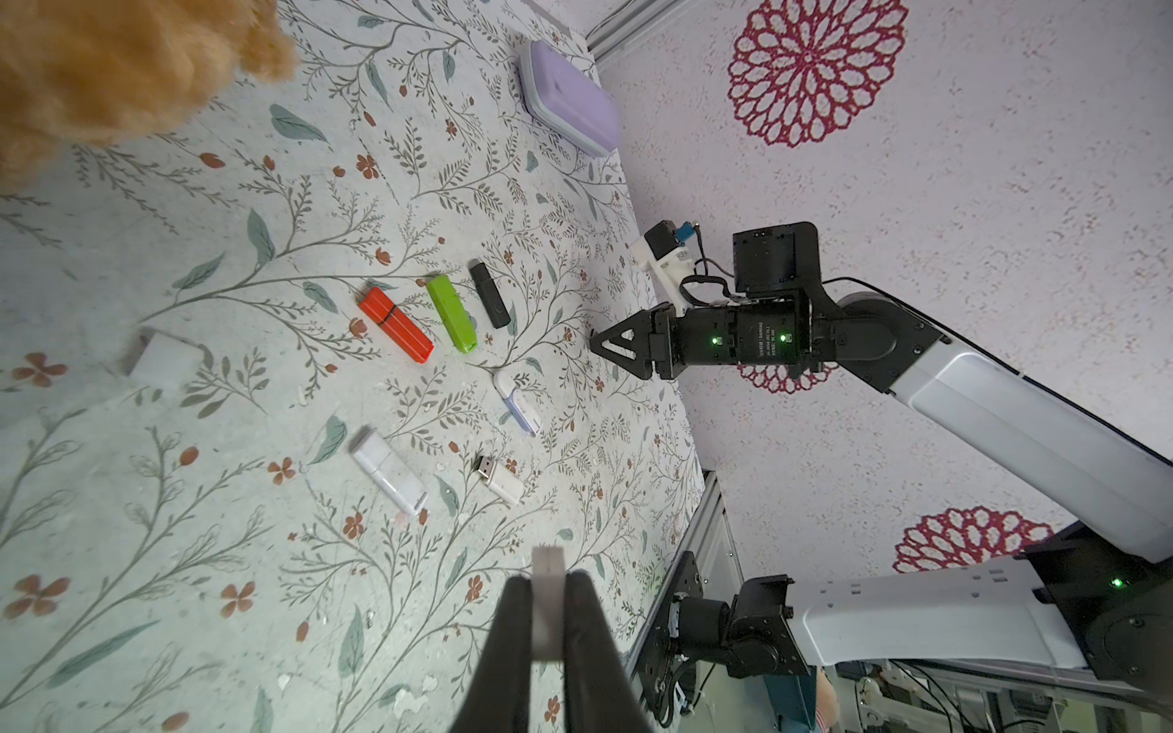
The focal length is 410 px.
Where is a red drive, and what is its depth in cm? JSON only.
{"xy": [376, 303], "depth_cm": 26.0}
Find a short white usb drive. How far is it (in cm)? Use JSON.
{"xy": [498, 477], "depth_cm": 31.5}
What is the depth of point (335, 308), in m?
0.242
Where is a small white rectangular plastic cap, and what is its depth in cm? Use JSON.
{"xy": [376, 459], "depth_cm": 24.2}
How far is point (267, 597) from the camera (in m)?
0.194
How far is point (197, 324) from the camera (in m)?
0.191
